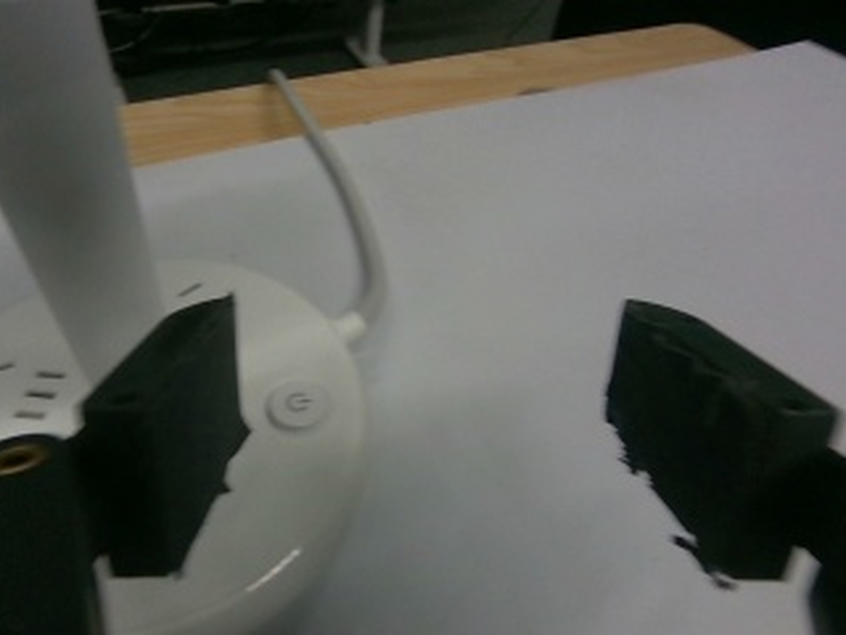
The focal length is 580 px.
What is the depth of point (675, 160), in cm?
31.6
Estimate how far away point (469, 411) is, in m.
0.195
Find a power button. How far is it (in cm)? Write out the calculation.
Position in the image: (300, 398)
Endpoints: (268, 404), (329, 404)
Size in the image = 329 - 268 = 61 px
Real size ≈ 1.6 cm
Depth = focal length × real size / size in the image = 580 × 1.6 / 61 = 15.2 cm
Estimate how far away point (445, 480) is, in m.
0.177
